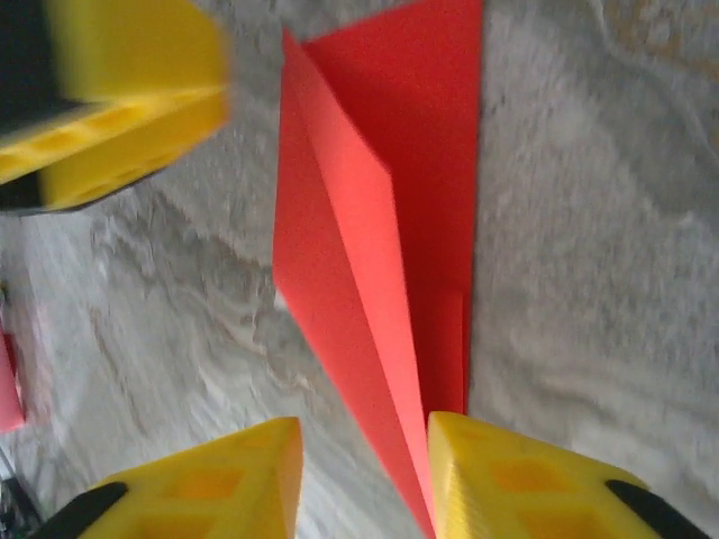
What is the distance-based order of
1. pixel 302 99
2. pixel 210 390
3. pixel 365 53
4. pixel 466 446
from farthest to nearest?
pixel 210 390 → pixel 302 99 → pixel 365 53 → pixel 466 446

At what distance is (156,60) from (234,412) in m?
0.18

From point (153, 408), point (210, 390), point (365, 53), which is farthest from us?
point (153, 408)

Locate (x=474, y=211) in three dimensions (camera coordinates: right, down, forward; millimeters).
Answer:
(37, -19, 143)

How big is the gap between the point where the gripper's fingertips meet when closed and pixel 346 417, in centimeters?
8.7

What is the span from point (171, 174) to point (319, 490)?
0.19m

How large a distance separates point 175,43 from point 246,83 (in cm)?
13.2

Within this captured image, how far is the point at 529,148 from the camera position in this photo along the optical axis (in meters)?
0.13

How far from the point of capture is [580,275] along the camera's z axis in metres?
0.12

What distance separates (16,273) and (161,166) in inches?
16.47

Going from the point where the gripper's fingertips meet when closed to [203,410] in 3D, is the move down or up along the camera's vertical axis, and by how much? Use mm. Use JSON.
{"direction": "down", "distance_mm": 42}

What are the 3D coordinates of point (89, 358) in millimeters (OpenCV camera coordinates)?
(-209, 68, 335)

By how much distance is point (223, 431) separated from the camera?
228 mm

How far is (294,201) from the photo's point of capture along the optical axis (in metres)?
0.19

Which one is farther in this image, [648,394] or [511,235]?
[511,235]

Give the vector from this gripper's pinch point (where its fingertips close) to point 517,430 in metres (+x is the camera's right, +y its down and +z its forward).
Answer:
(0.047, 0.014, 0.041)

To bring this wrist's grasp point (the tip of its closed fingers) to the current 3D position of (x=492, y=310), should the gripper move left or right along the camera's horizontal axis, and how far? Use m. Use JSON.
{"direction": "right", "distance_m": 0.041}

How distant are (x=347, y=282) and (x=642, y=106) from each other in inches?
4.37

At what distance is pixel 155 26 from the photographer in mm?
89

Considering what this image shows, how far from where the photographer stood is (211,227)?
234 millimetres

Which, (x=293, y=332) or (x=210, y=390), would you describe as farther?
(x=210, y=390)

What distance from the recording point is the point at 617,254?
0.12 meters

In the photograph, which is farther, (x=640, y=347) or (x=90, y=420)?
(x=90, y=420)

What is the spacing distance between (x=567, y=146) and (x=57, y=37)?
123 mm

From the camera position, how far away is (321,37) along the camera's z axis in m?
0.18

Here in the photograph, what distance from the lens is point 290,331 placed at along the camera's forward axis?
0.20 m

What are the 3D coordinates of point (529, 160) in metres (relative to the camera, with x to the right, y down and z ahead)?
(0.051, -0.033, 0.132)
